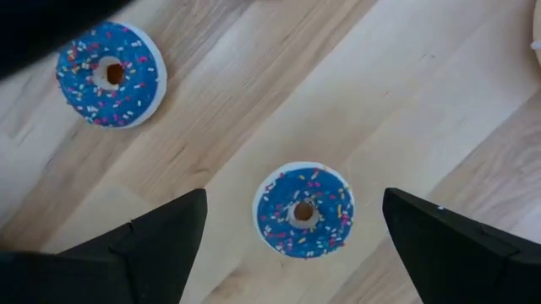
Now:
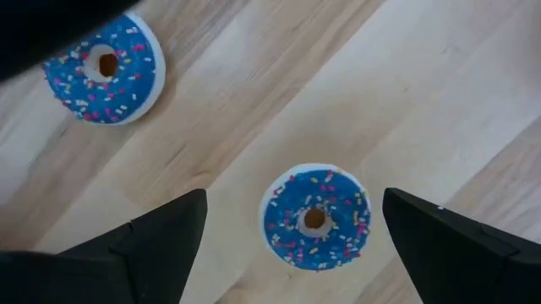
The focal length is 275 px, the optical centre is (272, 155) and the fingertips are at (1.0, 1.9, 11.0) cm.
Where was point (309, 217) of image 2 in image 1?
[299, 211]
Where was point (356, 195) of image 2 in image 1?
[339, 190]
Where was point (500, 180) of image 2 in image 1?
[474, 176]
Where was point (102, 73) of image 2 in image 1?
[110, 81]
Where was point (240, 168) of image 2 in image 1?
[236, 166]
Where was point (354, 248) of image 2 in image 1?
[338, 238]
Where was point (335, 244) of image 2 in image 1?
[321, 234]
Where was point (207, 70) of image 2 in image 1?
[205, 77]
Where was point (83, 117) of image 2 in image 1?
[93, 122]
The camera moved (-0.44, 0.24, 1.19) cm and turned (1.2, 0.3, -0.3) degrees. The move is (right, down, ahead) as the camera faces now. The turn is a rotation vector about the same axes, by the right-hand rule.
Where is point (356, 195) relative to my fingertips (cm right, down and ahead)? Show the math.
In image 1: (339, 190)
Lens distortion: small
Corrected for the turn = (339, 190) rotated by (-1.2, -0.3, 0.3) degrees = (337, 196)
Parallax in x = 337 − 356 = -19 px
Pixels from centre = 337 − 272 = 65 px
Depth = (focal length × move right − pixels from centre × move ahead) / parallax = (275 × (-0.44) − 65 × 1.19) / (-19) = (-121 − 77.35) / (-19) = -198.35 / (-19) = 10.4 cm
Right of the camera = (x − centre x) × depth / focal length = (356 − 272) × 10.4 / 275 = 3.2 cm
Down from the camera = (y − centre y) × depth / focal length = (195 − 155) × 10.4 / 275 = 1.5 cm
From the fingertips = (right, down, depth) − fingertips = (3.2, 1.5, 10.4) − (1.0, 1.9, 11.0) = (2.2, -0.4, -0.6) cm
Between the fingers? maybe
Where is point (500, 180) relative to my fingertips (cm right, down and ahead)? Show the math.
In image 1: (474, 176)
Lens distortion: small
Corrected for the turn = (474, 176) rotated by (-1.2, -0.3, 0.3) degrees = (472, 183)
Parallax in x = 472 − 500 = -28 px
Pixels from centre = 472 − 272 = 200 px
Depth = (focal length × move right − pixels from centre × move ahead) / parallax = (275 × (-0.44) − 200 × 1.19) / (-28) = (-121 − 238) / (-28) = -359 / (-28) = 12.8 cm
Right of the camera = (x − centre x) × depth / focal length = (500 − 272) × 12.8 / 275 = 10.6 cm
Down from the camera = (y − centre y) × depth / focal length = (180 − 155) × 12.8 / 275 = 1.2 cm
From the fingertips = (right, down, depth) − fingertips = (10.6, 1.2, 12.8) − (1.0, 1.9, 11.0) = (9.6, -0.7, 1.8) cm
Between the fingers? no
